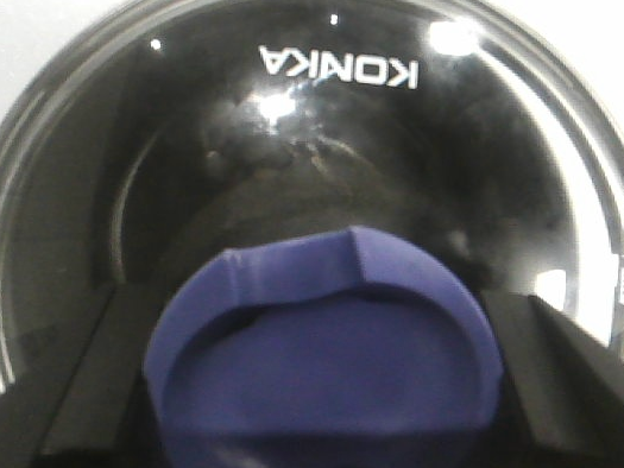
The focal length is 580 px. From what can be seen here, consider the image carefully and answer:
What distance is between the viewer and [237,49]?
0.568ft

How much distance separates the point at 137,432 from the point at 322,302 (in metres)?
0.033

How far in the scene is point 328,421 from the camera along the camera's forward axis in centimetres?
8.7

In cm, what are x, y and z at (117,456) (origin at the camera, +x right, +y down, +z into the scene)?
(-2.6, 2.9, 8.0)

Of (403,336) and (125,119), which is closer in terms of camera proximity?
(403,336)

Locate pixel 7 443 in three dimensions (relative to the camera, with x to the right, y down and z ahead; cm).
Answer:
(-3.7, 2.6, 7.5)

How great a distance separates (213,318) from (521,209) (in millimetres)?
120

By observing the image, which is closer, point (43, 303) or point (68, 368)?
point (68, 368)

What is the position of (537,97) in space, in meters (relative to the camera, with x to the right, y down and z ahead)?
(0.066, -0.040, 0.170)

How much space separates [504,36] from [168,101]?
3.98 inches

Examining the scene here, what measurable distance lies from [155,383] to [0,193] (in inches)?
3.94

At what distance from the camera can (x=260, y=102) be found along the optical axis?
17.7 centimetres

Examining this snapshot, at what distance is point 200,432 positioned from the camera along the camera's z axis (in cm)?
8.6

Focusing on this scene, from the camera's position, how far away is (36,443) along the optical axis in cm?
7.5

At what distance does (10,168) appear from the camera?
16.1cm

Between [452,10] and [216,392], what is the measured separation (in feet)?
0.429

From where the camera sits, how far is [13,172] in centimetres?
16.1

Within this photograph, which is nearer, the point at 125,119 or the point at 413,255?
the point at 413,255

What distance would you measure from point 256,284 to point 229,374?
14 millimetres

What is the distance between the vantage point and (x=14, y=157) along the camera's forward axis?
161 mm

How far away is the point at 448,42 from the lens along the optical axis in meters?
0.170
